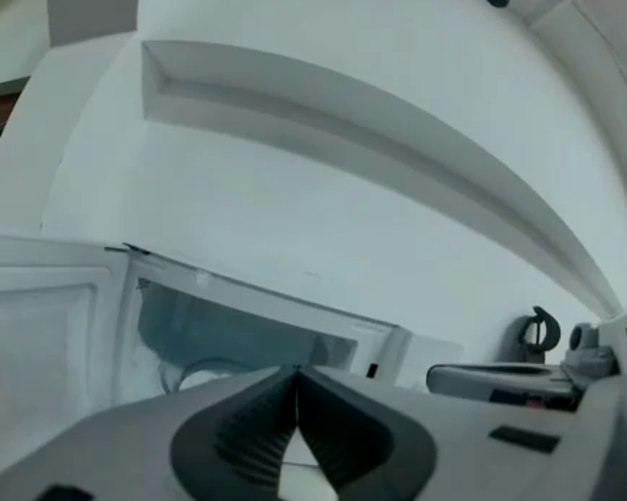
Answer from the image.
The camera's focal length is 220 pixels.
(1) Is it the point at 318,130 or the point at 340,327 that's closer to the camera?
(a) the point at 318,130
(b) the point at 340,327
Solution: (b)
(2) Is it the point at 309,116 or the point at 202,344 that's closer to the camera?
(a) the point at 202,344
(b) the point at 309,116
Solution: (a)
(3) Is it the point at 172,94 or the point at 244,298 that's closer to the camera?
(a) the point at 172,94
(b) the point at 244,298
Solution: (b)
(4) Based on this photo, what's the distance between the point at 325,185 and the point at 309,116?
(a) 12.4 centimeters
(b) 20.7 centimeters
Solution: (b)
